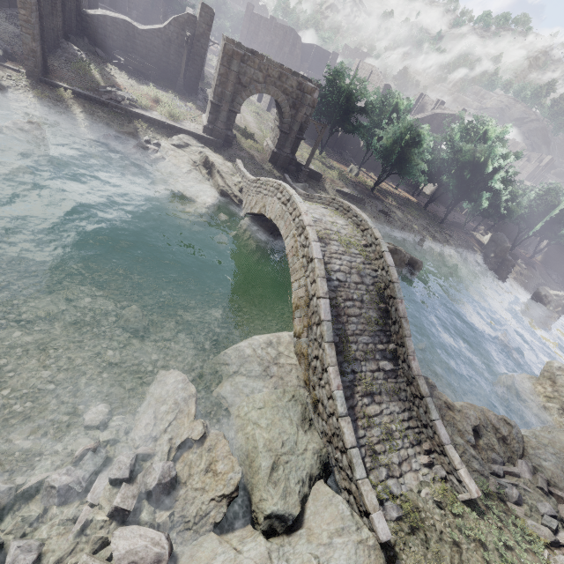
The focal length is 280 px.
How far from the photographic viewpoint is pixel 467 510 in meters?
8.17

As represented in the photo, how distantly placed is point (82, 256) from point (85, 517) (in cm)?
934

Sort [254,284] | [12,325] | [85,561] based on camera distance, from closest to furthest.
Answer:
[85,561] < [12,325] < [254,284]

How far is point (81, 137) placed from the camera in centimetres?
1619

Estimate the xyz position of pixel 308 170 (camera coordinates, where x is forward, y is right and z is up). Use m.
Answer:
(23.47, 2.24, 9.28)

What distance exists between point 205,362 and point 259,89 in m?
19.8

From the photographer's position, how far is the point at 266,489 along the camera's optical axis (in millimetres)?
6344

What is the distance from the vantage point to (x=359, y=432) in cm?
862

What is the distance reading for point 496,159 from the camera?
32.5 m

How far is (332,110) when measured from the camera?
30.7m

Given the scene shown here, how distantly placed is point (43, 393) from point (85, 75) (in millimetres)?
22065

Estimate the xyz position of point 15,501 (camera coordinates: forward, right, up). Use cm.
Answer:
(534, -505, -417)

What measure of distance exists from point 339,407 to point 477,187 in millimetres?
38354

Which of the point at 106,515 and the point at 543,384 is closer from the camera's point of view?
the point at 106,515

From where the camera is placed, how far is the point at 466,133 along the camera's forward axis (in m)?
34.9

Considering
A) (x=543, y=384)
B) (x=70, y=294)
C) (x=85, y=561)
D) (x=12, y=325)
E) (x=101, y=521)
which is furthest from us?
(x=543, y=384)

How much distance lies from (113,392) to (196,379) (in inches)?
90.6

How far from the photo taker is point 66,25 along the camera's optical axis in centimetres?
2017

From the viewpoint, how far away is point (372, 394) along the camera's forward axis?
9.58 metres

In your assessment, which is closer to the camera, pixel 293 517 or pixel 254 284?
pixel 293 517

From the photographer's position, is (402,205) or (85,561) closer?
(85,561)

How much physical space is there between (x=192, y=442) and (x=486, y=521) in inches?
337

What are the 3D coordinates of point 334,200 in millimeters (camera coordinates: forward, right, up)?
(15445, 2872, 4465)
